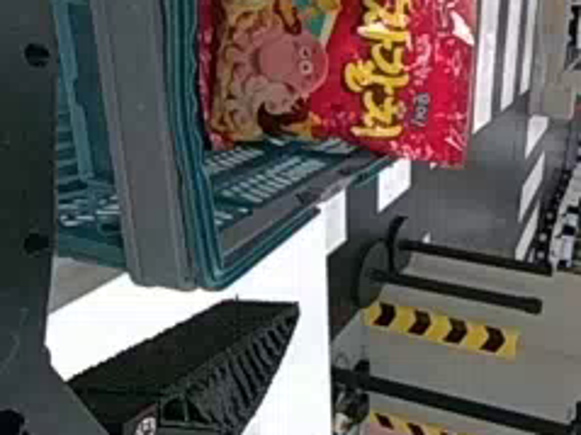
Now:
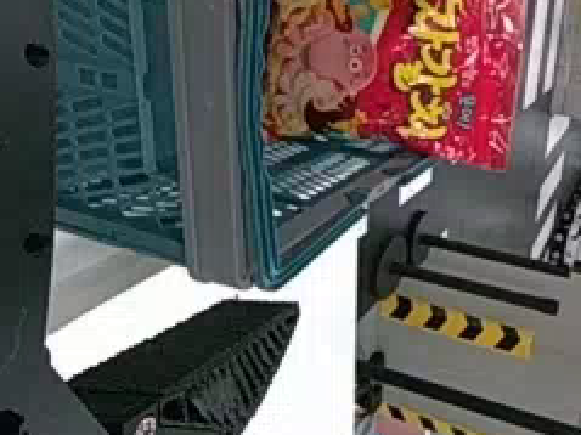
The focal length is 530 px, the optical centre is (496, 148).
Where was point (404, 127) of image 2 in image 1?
[359, 127]
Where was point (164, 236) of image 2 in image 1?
[105, 243]
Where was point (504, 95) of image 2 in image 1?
[458, 92]
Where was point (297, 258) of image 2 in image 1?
[243, 259]
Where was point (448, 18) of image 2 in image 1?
[397, 17]
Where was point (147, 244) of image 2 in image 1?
[88, 251]
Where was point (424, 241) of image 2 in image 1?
[405, 247]
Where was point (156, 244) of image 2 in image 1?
[98, 250]
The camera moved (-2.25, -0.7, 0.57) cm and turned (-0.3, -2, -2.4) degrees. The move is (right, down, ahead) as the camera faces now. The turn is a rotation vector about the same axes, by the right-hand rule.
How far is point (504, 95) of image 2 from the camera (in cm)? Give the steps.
In image 1: (458, 92)
Lens distortion: small
Corrected for the turn = (458, 92) rotated by (0.3, 2, 2.4) degrees = (479, 88)
Shift in x = 479 - 504 = -25 px
Pixels from centre = 479 - 496 = -17 px
Depth = (focal length · move right - pixels from centre · move ahead) / shift = (530 · (-2.25) - (-17) · 0.57) / (-25) = (-1192.5 - (-9.69)) / (-25) = -1182.81 / (-25) = 47.3 cm
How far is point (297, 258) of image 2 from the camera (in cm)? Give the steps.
In image 1: (243, 259)
Lens distortion: small
Corrected for the turn = (243, 259) rotated by (0.3, 2, 2.4) degrees = (261, 244)
Shift in x = 261 - 297 = -36 px
Pixels from centre = 261 - 496 = -235 px
Depth = (focal length · move right - pixels from centre · move ahead) / shift = (530 · (-2.25) - (-235) · 0.57) / (-36) = (-1192.5 - (-133.95)) / (-36) = -1058.55 / (-36) = 29.4 cm
